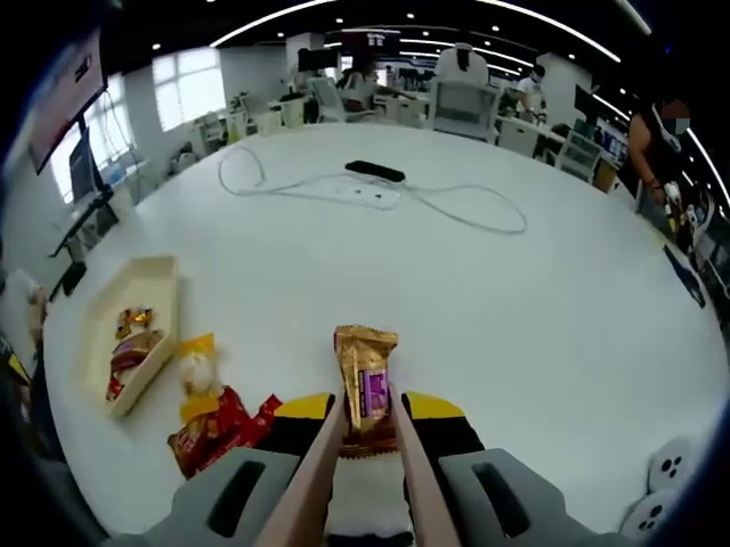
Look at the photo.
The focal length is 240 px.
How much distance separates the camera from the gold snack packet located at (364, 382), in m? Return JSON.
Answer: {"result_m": 0.122}
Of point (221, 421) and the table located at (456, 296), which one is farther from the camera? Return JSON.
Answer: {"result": "table located at (456, 296)"}
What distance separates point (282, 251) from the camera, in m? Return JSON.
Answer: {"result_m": 0.259}
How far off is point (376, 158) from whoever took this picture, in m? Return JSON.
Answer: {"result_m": 0.462}
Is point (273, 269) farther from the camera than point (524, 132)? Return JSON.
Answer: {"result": false}
